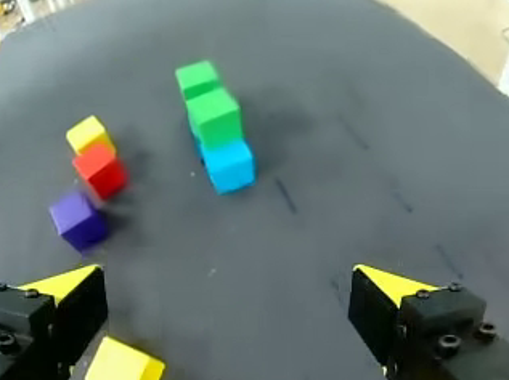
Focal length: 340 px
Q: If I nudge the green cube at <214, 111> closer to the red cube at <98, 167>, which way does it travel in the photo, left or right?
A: left
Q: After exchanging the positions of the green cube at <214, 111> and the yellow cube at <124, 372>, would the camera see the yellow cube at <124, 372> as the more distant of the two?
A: yes
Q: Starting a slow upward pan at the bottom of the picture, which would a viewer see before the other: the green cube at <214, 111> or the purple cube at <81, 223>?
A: the purple cube
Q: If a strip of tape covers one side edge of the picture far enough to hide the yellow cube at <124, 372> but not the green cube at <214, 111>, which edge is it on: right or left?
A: left
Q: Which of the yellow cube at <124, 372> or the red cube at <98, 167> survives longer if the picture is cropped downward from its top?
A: the yellow cube
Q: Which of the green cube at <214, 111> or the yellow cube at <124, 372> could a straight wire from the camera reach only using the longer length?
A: the green cube
